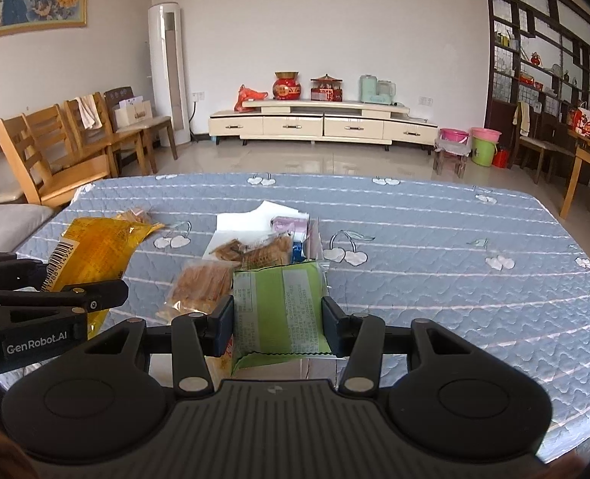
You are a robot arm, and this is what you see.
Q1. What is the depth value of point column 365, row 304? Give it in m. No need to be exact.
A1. 0.3 m.

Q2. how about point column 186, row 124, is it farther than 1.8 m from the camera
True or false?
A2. True.

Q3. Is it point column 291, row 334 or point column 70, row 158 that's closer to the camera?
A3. Point column 291, row 334.

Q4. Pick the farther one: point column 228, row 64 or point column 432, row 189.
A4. Point column 228, row 64.

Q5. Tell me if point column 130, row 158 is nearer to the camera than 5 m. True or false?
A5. True.

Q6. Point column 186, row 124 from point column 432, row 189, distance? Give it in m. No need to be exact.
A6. 2.9 m.

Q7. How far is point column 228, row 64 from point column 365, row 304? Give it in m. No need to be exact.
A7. 2.9 m.

